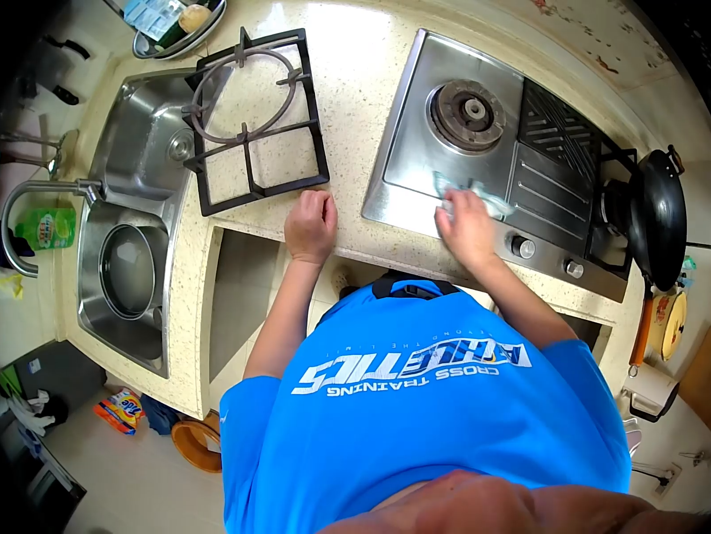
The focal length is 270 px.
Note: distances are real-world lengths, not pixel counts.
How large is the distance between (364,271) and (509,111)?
927 millimetres

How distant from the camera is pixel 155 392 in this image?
485 millimetres

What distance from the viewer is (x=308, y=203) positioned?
1.335 ft

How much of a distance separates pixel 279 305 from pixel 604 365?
0.932 meters

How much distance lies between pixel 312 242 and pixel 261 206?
132 mm

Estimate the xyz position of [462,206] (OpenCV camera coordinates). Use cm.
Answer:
(16.4, -9.5, 39.6)

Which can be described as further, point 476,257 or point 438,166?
point 438,166

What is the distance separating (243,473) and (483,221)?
450mm

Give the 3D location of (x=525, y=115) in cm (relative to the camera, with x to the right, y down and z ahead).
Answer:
(34.4, -32.6, 42.7)

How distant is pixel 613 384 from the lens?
56.9cm

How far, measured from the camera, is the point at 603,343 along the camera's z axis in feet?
1.763

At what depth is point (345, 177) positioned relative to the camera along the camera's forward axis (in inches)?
17.85

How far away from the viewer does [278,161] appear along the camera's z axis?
1.458 feet

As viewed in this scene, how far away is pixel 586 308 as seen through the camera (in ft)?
1.670

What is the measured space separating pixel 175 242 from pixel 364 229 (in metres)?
0.370

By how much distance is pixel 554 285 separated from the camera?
0.490 m

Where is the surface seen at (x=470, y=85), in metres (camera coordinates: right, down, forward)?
(0.202, -0.340, 0.391)

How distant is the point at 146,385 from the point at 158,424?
1245 mm

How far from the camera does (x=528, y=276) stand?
48.7 centimetres

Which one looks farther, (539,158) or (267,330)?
(539,158)

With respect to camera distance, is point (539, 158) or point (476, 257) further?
point (539, 158)
